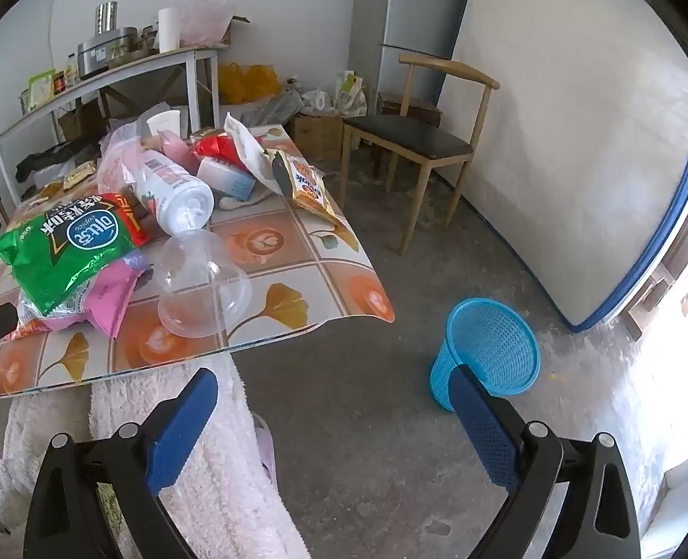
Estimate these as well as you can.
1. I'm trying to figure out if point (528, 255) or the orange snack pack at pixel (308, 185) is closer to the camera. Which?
orange snack pack at pixel (308, 185)
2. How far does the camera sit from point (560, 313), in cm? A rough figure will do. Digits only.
92
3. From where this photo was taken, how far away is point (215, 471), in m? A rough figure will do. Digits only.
0.16
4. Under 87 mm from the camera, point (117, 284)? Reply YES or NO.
NO
